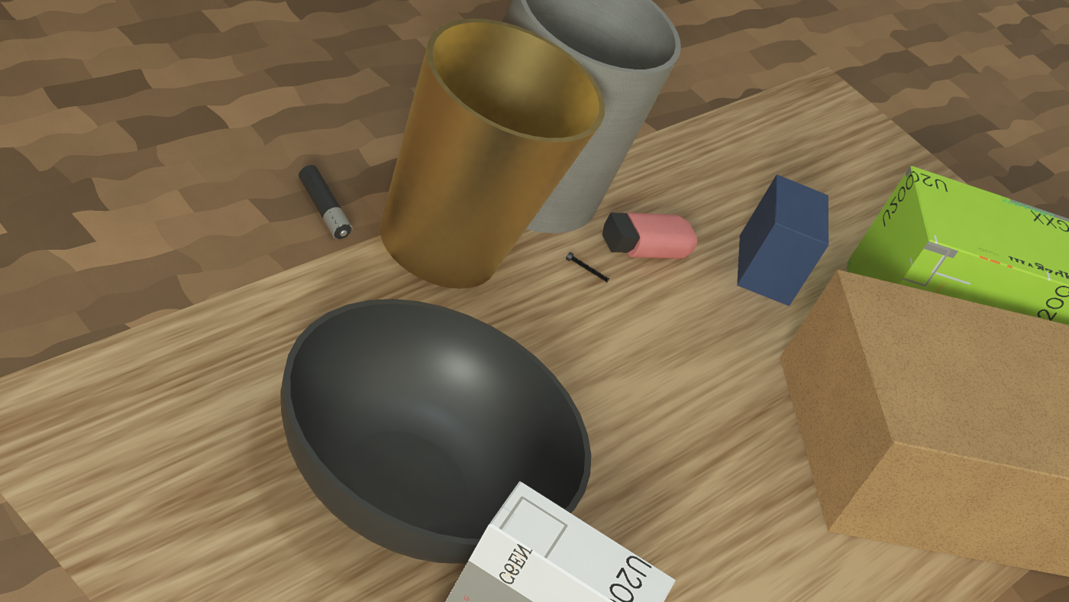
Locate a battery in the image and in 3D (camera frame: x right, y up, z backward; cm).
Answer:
(325, 202), at (-10.4, 4.9, -93.9)

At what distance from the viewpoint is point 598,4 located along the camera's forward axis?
3.314 feet

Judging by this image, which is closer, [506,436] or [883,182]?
[506,436]

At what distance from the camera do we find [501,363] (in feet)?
2.831

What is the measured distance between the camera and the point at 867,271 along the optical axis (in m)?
1.062

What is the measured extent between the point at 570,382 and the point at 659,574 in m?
0.214

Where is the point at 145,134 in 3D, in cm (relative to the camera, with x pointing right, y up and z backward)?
(-19.3, 8.2, -93.9)

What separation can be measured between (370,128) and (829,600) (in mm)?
349

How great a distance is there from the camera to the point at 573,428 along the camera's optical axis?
838mm

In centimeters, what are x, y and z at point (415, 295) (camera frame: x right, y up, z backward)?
(-5.9, 0.3, -92.8)

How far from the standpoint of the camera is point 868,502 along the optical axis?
35.63 inches

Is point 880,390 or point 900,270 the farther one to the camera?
point 900,270

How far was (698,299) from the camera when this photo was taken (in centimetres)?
101.4

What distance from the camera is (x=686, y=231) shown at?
1.025 m

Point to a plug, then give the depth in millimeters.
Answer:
[649,235], 1010 millimeters

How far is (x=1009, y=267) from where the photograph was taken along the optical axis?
1.010 meters

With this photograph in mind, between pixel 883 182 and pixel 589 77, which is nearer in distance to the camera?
pixel 589 77

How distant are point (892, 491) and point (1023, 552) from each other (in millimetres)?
92

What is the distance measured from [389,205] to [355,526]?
0.721ft
